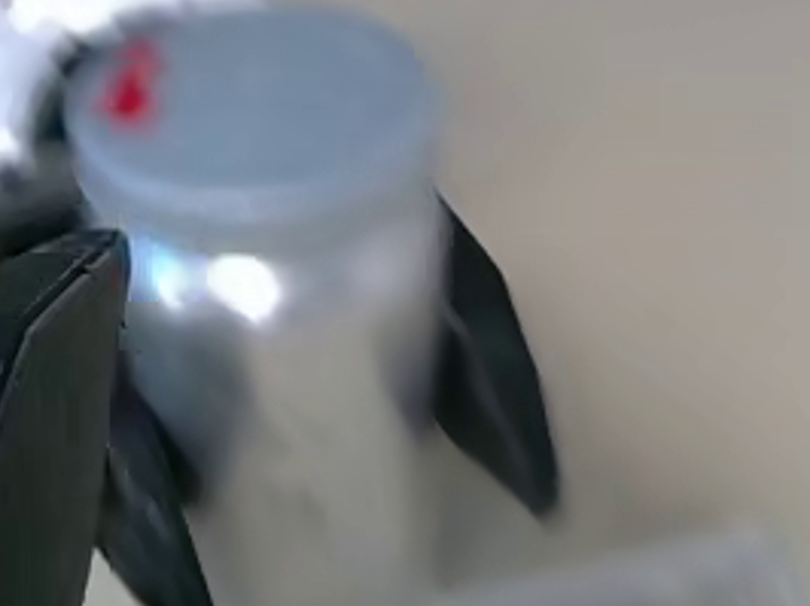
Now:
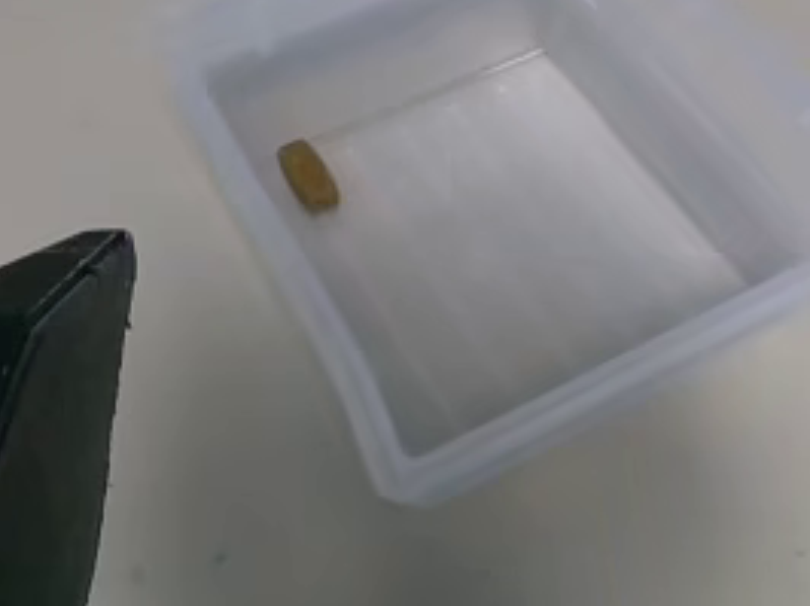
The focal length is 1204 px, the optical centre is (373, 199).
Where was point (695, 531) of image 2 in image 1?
out of view
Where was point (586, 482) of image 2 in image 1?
out of view
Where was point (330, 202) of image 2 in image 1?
out of view
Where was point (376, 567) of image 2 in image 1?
out of view
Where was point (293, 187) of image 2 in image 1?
out of view
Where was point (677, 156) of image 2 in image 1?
out of view
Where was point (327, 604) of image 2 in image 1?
out of view
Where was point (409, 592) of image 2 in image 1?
out of view
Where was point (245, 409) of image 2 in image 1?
out of view
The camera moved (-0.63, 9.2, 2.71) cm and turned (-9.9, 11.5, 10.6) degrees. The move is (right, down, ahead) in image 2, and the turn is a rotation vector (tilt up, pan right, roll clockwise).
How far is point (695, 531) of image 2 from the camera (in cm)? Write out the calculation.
In image 1: out of view, so can't triangulate
Depth by eye ≈ 21.2 cm
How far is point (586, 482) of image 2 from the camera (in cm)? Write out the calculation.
In image 1: out of view, so can't triangulate
Depth by eye ≈ 21.9 cm
